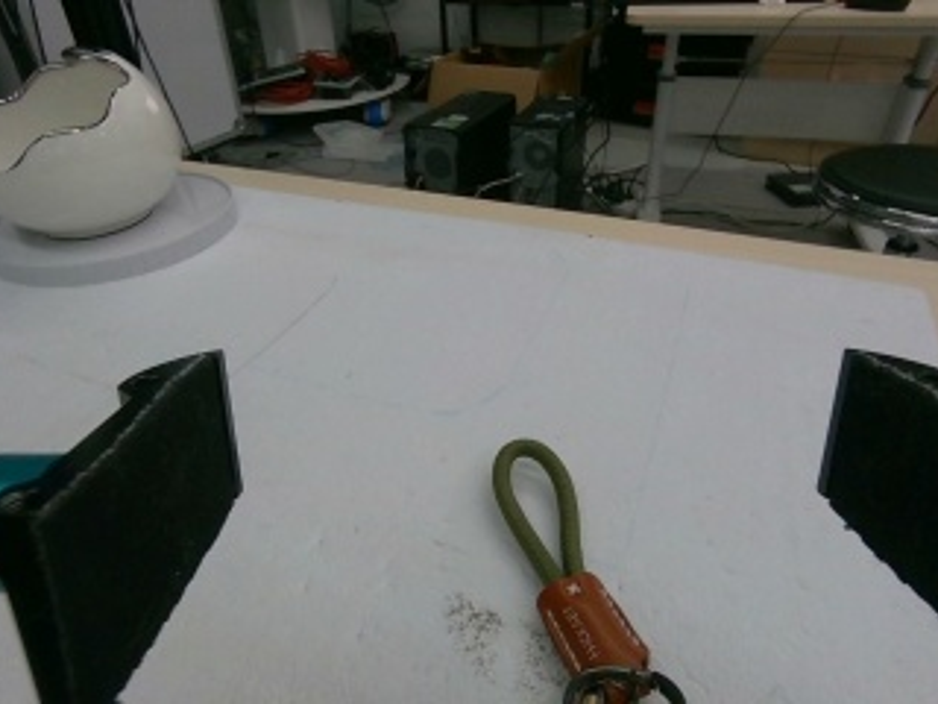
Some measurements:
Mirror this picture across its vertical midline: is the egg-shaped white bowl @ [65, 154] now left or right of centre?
right
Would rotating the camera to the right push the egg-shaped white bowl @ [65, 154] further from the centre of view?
yes
